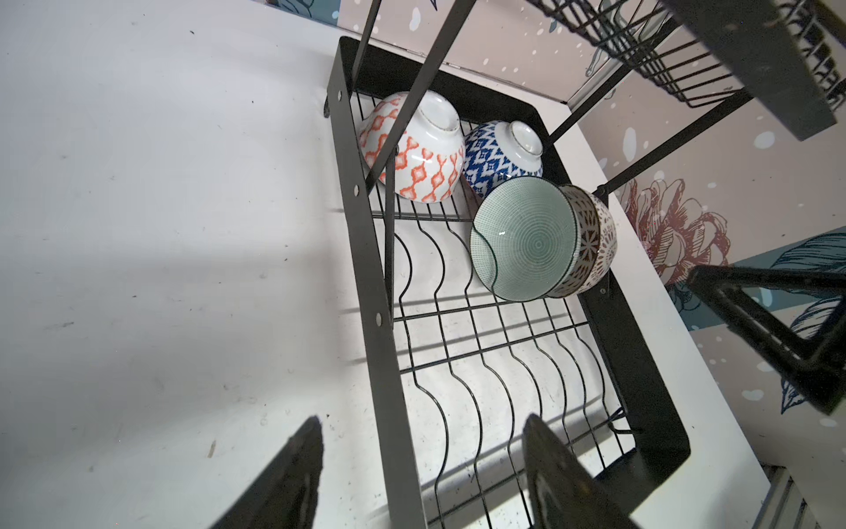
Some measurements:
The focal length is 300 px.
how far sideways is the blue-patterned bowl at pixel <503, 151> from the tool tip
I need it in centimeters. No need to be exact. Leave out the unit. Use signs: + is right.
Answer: +9
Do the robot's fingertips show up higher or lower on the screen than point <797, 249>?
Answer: lower
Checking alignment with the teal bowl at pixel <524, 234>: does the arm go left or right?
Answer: right
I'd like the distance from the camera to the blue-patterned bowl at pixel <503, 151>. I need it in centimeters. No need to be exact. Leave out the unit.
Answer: 33
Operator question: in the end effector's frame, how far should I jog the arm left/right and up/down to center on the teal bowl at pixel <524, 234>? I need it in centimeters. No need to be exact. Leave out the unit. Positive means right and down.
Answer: +11, +3
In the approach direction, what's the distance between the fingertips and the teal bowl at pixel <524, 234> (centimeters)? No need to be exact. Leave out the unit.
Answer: 22
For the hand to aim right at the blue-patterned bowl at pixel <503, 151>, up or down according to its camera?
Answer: up
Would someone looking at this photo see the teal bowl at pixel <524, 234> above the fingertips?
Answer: yes
